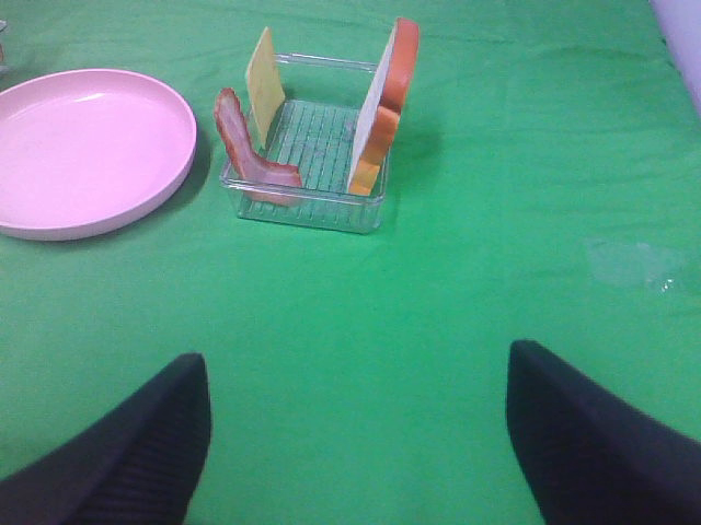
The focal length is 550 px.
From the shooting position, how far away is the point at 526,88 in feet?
2.021

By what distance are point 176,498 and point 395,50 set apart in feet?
1.221

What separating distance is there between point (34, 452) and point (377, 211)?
0.288m

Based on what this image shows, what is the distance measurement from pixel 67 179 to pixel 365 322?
28.0 cm

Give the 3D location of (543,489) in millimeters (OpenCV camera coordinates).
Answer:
(36, 46, 104)

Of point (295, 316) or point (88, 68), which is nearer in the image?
point (295, 316)

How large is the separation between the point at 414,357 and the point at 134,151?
0.309 metres

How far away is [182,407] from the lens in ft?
0.331

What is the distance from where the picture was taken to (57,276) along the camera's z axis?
0.420 metres

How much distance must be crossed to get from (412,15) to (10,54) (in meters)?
0.467

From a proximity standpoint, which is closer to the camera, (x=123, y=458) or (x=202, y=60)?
(x=123, y=458)

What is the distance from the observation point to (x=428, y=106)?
1.920 ft

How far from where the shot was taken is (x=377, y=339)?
15.73 inches

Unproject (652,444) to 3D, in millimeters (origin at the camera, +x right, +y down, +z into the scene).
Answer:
(42, 28, 77)

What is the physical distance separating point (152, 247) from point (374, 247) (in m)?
0.179

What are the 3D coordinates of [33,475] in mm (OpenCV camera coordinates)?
(-42, 31, 73)

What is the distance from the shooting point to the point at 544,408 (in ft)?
0.332

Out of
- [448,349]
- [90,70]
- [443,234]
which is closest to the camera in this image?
[448,349]

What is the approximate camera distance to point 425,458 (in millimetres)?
347

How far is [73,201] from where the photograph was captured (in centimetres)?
45.9

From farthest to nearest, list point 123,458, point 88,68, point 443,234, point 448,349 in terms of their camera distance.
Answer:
point 88,68 > point 443,234 > point 448,349 > point 123,458

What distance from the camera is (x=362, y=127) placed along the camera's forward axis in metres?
0.479
